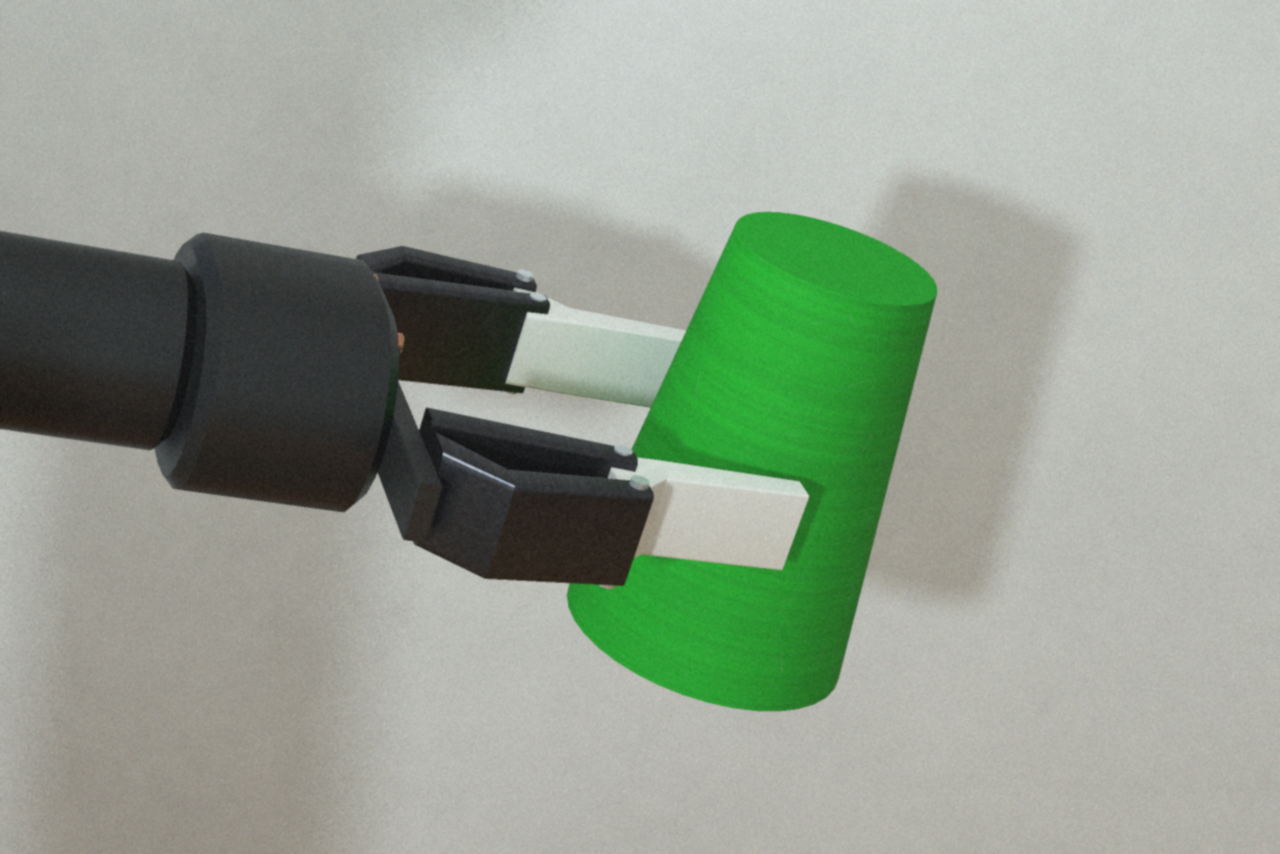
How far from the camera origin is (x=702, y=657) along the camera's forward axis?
2.173 feet

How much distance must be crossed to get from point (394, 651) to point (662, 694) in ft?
0.325

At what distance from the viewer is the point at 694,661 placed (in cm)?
66.3

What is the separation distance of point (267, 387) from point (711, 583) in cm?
13.0

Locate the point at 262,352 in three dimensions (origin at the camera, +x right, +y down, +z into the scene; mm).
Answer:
(-86, -17, 595)

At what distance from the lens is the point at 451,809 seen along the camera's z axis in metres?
0.971

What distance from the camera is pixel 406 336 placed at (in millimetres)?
676

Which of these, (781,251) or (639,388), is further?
(639,388)

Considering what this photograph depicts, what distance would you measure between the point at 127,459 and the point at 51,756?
125mm

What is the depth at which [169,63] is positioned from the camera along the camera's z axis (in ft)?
2.810

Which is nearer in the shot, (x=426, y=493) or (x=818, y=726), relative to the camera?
(x=426, y=493)

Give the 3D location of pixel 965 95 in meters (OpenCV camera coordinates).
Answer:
(0.108, -0.110, 0.867)

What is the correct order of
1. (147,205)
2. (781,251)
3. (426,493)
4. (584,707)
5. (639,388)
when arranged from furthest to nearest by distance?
(584,707) > (147,205) > (639,388) > (781,251) > (426,493)

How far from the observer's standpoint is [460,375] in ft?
2.258

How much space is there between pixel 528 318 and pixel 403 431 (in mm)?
90

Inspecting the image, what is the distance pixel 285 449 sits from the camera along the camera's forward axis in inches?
23.65

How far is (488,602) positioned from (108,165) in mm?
206

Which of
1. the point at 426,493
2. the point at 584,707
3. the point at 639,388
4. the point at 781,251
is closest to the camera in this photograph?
the point at 426,493

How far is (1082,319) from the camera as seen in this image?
900 millimetres

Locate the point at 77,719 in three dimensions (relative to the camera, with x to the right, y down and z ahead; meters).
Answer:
(-0.206, 0.107, 0.952)

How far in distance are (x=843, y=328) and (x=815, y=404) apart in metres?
0.020

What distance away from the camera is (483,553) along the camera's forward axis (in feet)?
1.942

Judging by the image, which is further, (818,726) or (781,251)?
(818,726)
